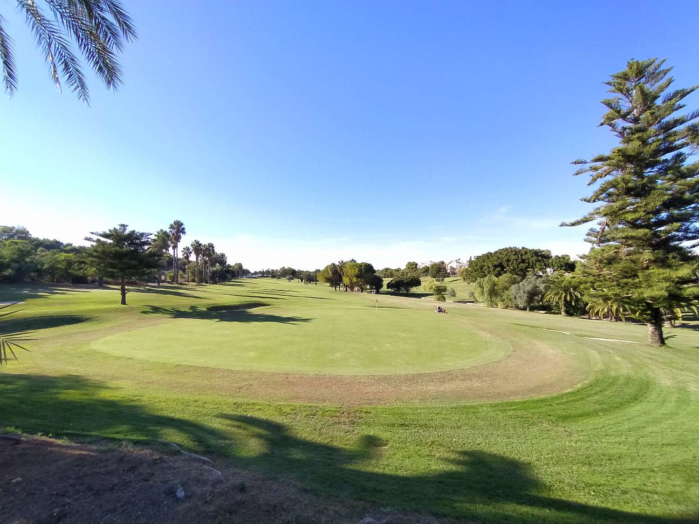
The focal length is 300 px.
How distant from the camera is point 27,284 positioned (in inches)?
2023

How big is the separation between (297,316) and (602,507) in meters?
26.2

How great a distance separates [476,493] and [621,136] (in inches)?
742

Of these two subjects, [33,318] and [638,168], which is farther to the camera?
[33,318]

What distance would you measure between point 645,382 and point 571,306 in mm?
47219

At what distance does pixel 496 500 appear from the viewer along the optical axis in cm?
402

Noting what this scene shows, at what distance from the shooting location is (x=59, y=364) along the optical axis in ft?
37.0

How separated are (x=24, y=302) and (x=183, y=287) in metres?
38.8

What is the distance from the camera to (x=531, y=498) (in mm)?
4137

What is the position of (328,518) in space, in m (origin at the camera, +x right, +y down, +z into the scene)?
(-0.24, 2.85, 3.32)

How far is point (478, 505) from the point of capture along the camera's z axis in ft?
12.7

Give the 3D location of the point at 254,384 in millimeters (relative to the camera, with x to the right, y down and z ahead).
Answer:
(-2930, 3769, 9172)

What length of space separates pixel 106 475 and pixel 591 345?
19999 mm

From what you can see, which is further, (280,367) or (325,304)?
(325,304)

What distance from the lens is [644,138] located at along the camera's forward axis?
14.2 meters

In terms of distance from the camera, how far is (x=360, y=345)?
49.8 feet

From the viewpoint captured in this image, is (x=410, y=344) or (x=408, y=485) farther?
(x=410, y=344)

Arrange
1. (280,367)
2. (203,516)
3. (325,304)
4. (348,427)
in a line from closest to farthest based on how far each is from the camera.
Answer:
1. (203,516)
2. (348,427)
3. (280,367)
4. (325,304)

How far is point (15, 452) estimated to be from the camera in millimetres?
4332

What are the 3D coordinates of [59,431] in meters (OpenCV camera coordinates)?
(-5.22, 3.05, 5.37)

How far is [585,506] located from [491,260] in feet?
265

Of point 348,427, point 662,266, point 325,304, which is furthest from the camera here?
point 325,304

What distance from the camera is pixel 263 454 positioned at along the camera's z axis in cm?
498
